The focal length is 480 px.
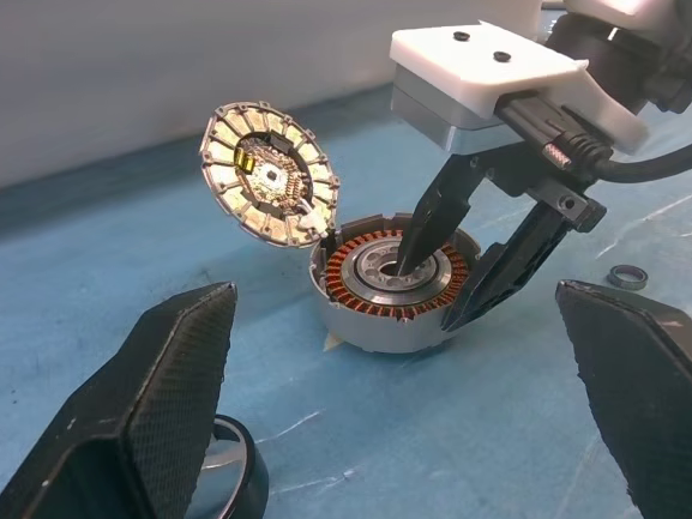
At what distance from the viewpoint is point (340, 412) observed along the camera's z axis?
22.0 centimetres

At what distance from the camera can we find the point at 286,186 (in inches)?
10.67

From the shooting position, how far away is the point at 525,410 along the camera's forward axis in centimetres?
21.2

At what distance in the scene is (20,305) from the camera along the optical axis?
1.075 ft

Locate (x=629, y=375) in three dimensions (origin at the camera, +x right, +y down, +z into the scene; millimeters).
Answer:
(47, 19, 78)

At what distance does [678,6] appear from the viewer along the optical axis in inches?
6.43

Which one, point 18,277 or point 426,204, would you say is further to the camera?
point 18,277

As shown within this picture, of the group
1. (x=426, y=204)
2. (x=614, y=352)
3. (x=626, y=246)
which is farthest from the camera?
(x=626, y=246)

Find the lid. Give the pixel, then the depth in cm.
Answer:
(270, 179), 26.7 cm

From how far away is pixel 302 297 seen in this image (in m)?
0.291

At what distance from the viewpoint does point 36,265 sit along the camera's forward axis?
37.3 centimetres

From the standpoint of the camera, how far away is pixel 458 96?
14.7cm

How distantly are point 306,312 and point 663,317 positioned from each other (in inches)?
8.68

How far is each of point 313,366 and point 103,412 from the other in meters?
0.190

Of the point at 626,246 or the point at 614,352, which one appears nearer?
the point at 614,352

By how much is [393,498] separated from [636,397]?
5.21 inches

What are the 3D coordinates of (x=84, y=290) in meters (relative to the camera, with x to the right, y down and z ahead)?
(-0.187, 0.022, 0.333)

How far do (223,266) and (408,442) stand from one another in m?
0.188
